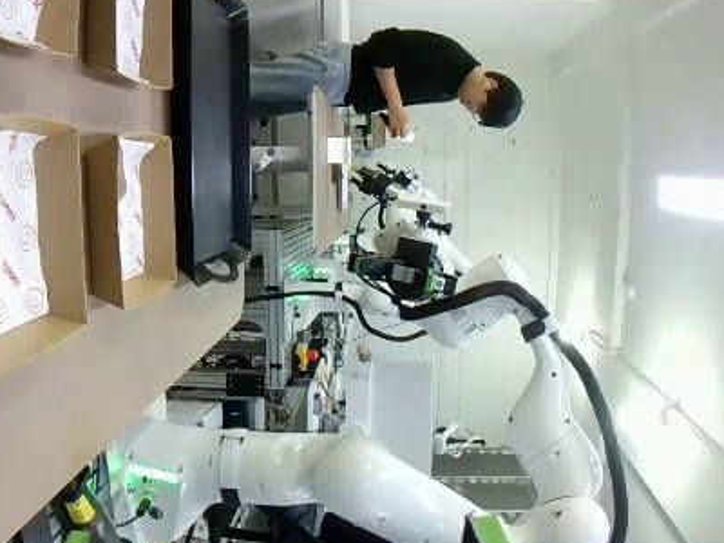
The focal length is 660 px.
(1) Is the spot at [20, 0] more remote from the camera than the spot at [480, 366]?
Solution: no
(2) What depth would a depth sensor at the camera report for the spot at [467, 165]? Report lengths in feet.
Solution: 16.0 feet from the camera.
(3) Need the closer of the spot at [679, 419] and the spot at [605, 301] to the camera.
Solution: The nearer one is the spot at [679, 419].
(4) Find the depth of the spot at [612, 154]. Report lengths in feet.
Solution: The spot at [612, 154] sits about 13.7 feet away.
(5) I'd like the distance from the camera to the spot at [543, 51]. Report lengths in feet.
Solution: That's 15.6 feet.
(6) The spot at [679, 419] to the spot at [612, 154], how far? Report lengths in feet.
Solution: About 6.2 feet, straight-line.
